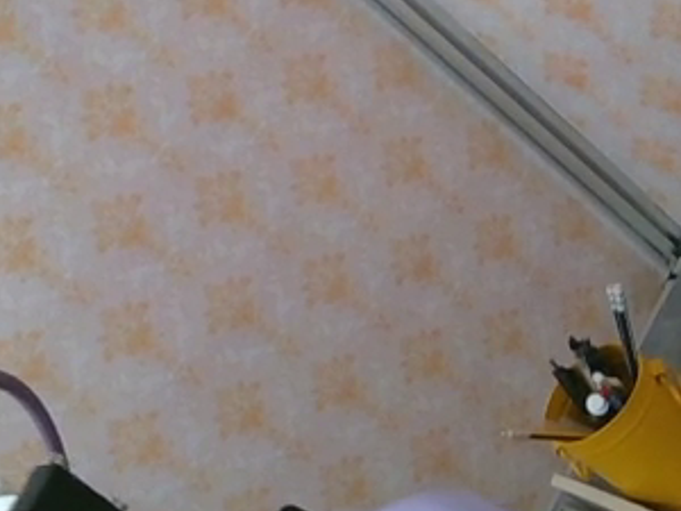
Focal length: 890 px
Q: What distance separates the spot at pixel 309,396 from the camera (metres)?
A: 0.818
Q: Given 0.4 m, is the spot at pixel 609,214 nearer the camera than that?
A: no
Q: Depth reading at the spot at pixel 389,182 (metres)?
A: 0.863
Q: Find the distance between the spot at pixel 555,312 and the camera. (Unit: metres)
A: 0.925
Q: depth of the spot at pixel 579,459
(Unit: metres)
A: 0.679
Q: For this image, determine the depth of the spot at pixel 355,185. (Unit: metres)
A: 0.849
